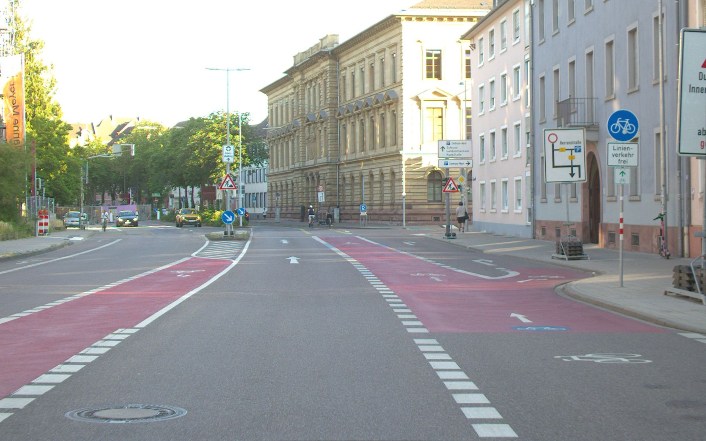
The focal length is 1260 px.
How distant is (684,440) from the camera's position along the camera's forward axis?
8.28 meters

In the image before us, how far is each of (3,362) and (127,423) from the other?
13.0ft

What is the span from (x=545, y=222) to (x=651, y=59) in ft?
58.9

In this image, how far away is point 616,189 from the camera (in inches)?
1709

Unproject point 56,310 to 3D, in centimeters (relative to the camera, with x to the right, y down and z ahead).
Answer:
(-449, 143, 1919)

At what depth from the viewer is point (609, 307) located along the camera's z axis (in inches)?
772

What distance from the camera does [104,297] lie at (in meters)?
21.8

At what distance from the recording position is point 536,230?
58267 millimetres

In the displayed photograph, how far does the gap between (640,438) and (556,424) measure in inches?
24.8

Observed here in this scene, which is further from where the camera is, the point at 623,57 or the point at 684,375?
the point at 623,57

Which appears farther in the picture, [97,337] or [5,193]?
[5,193]

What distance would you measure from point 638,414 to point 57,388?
4.67 m

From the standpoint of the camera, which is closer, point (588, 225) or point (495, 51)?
point (588, 225)

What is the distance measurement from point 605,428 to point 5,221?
6053 cm

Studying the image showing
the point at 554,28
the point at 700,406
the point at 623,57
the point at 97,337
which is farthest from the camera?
the point at 554,28

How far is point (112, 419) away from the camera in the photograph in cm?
891

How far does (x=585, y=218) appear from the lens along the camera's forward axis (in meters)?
48.4

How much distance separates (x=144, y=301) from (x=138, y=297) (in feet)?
3.43

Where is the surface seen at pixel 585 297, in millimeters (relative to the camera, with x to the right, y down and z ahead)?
(4019, 1387, 21513)

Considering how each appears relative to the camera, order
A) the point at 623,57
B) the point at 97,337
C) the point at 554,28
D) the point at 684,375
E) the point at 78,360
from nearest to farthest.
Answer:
the point at 684,375 → the point at 78,360 → the point at 97,337 → the point at 623,57 → the point at 554,28

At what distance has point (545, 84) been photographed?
5594 cm

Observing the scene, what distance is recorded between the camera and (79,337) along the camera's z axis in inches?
575

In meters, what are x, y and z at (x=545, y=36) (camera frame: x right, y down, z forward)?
(8.66, -7.90, 55.88)
